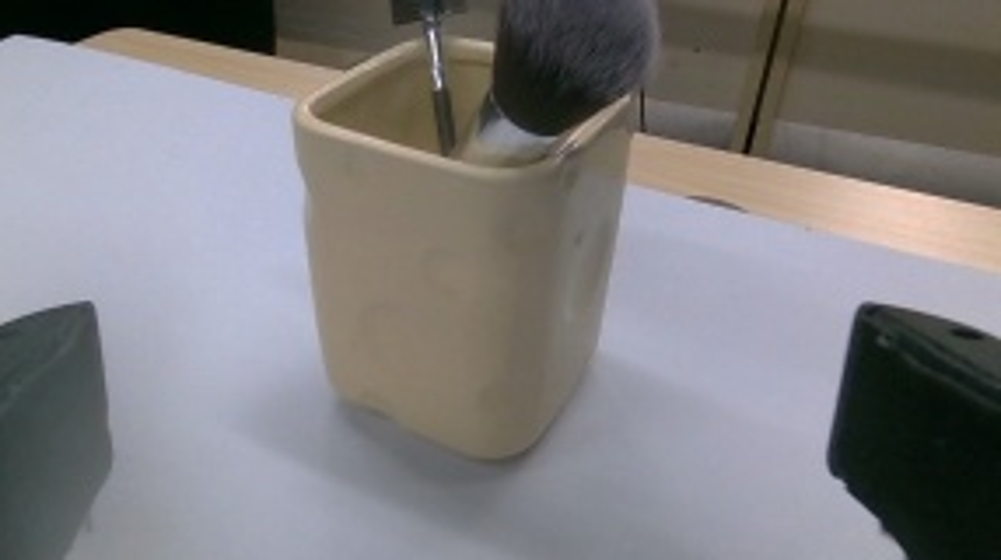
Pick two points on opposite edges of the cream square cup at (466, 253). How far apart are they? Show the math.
Real size ~ 9.5 cm
Endpoints: (306, 225), (606, 278)
Apparent size = sqrt((606 - 306)**2 + (278 - 225)**2) = 305 px
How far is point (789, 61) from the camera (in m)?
1.296
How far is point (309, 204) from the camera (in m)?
0.220
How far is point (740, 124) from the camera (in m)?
1.397
